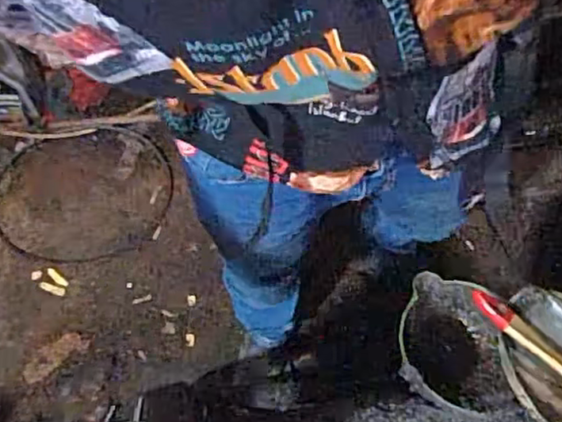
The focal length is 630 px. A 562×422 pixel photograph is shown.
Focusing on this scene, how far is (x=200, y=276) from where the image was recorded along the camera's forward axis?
4.591 feet

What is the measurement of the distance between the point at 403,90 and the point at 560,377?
1.021ft

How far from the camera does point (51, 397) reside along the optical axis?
4.176 feet

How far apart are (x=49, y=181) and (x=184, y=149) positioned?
3.363ft

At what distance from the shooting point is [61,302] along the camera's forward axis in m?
1.367

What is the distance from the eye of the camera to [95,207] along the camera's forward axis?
1454 millimetres

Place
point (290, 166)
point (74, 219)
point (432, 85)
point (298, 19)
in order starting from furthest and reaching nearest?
point (74, 219) > point (290, 166) > point (432, 85) > point (298, 19)

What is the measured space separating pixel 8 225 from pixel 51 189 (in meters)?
0.124

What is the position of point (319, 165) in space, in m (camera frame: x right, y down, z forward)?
(0.032, -0.038, 0.521)

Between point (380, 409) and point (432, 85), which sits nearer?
point (432, 85)

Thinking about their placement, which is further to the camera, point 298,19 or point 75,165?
point 75,165

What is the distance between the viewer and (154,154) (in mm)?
1486

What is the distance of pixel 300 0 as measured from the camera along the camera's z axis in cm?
29.0

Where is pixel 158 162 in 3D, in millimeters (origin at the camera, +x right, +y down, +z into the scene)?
(-291, -116, 1486)

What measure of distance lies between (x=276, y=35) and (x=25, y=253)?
1.272 metres

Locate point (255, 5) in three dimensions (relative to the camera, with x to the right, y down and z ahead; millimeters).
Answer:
(-12, -97, 290)

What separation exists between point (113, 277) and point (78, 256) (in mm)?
100

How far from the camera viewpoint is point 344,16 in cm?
30.0

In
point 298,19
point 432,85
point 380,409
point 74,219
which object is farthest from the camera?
point 74,219

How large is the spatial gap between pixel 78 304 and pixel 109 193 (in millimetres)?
263

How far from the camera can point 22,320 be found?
139.0 centimetres

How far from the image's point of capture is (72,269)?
4.606 feet

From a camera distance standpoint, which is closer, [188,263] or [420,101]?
[420,101]
